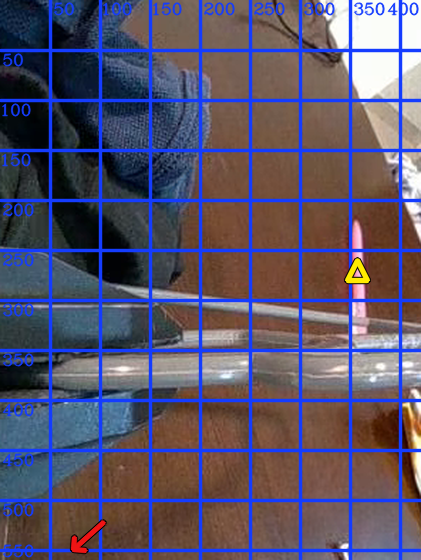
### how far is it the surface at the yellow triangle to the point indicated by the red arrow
34.3 cm

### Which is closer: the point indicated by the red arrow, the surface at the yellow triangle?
The point indicated by the red arrow

